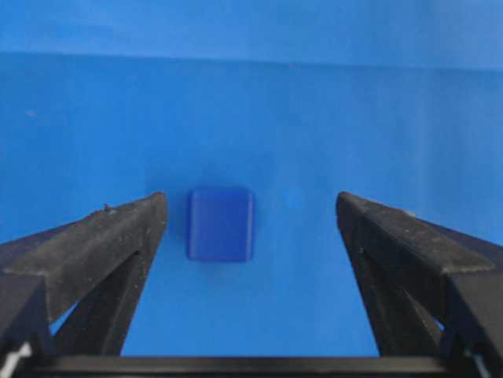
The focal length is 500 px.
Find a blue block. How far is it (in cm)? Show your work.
Position in the image: (221, 224)
Edge pixels: (218, 261), (221, 186)
Apparent size = sqrt((221 - 218)^2 + (261 - 186)^2) = 75 px
True size ≈ 4.4 cm
Depth = focal length * true size / apparent size = 500 * 4.4 / 75 = 29.3 cm
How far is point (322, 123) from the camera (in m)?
0.323
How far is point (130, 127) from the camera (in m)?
0.320
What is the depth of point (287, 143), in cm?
32.4
